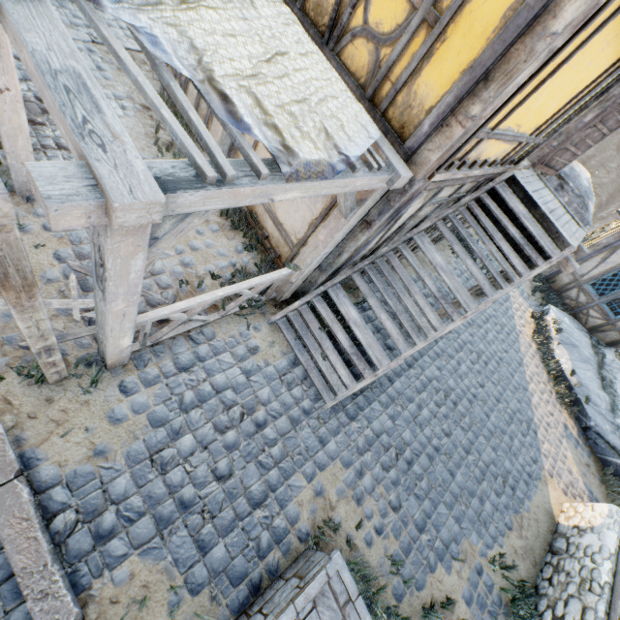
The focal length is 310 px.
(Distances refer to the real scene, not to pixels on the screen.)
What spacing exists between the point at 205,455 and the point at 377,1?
5.50 metres

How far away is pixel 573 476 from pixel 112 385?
10.2m

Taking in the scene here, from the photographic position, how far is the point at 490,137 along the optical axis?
3.63 metres

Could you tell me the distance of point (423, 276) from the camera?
5.38 meters

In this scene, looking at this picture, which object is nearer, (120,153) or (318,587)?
(120,153)

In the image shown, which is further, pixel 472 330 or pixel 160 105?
pixel 472 330

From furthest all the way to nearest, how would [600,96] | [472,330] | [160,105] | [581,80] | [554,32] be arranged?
1. [472,330]
2. [600,96]
3. [581,80]
4. [554,32]
5. [160,105]

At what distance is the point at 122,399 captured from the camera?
3.75 m

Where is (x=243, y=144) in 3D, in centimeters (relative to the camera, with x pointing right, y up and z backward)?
(-47, 117, -220)

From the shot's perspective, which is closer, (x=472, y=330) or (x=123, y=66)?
(x=123, y=66)

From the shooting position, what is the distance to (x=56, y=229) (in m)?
1.56

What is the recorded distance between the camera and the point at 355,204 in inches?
145

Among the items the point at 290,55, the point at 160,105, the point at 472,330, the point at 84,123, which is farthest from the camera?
the point at 472,330

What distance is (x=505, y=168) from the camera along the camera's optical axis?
548cm

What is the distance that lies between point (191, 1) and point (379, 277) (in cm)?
413

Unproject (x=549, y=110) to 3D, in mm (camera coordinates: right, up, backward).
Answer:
(3206, 2662, -4145)

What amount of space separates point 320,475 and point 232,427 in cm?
149

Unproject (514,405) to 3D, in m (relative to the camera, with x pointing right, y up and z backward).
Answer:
(5.14, -2.39, -7.77)

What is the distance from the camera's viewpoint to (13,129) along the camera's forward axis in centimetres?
350

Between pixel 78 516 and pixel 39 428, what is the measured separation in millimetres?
996

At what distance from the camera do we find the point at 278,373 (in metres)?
4.93

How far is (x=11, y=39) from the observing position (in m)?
1.84

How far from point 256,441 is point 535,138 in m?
6.26
